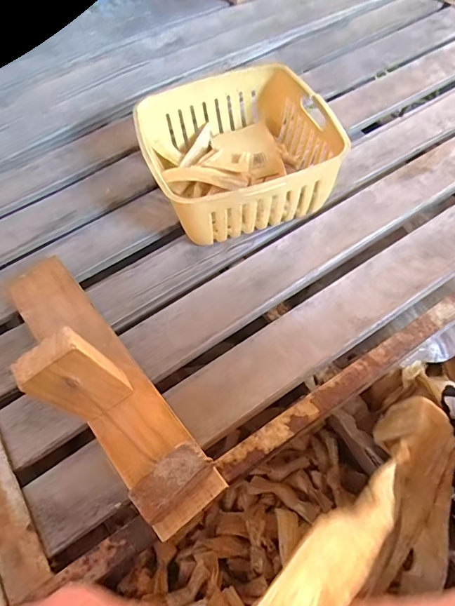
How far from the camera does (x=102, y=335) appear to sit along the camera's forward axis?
36.8 cm

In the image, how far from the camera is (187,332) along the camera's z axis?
0.389m

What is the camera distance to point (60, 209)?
483 millimetres

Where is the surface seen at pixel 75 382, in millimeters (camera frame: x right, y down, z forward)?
(-103, 54, 281)

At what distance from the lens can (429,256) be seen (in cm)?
41.2

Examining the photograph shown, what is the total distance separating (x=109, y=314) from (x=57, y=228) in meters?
0.142

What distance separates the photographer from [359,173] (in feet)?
1.574

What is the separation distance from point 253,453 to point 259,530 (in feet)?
0.428

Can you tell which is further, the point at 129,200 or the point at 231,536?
the point at 129,200

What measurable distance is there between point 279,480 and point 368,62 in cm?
56.9

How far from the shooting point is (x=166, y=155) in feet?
1.580

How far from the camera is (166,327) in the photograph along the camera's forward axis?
394mm

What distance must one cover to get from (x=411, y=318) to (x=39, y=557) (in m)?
0.411

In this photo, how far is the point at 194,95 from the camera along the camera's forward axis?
18.42 inches

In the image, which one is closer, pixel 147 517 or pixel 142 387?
pixel 147 517

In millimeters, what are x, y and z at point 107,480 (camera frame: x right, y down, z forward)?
(-97, 142, 333)

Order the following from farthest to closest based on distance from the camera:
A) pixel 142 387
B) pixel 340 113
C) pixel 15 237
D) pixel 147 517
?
pixel 340 113 → pixel 15 237 → pixel 142 387 → pixel 147 517

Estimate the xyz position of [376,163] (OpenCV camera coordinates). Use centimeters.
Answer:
(17.2, -16.2, 48.2)

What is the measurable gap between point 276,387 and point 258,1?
666 millimetres

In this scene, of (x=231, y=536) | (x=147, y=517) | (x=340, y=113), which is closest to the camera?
(x=147, y=517)

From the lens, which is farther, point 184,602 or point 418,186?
point 418,186

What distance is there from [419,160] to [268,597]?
1.563 ft

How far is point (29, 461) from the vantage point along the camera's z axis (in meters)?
0.346
